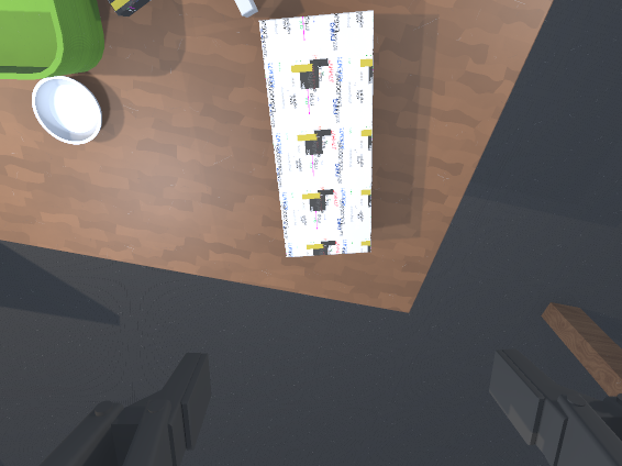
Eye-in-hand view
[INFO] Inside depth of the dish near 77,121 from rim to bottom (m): 0.013
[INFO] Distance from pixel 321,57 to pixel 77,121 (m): 0.300
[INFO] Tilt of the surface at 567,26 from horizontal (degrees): 0
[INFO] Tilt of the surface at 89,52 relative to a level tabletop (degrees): 90
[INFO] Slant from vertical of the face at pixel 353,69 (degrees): 90
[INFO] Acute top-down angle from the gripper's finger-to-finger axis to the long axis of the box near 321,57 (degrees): 86
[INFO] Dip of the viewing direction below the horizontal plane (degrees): 61
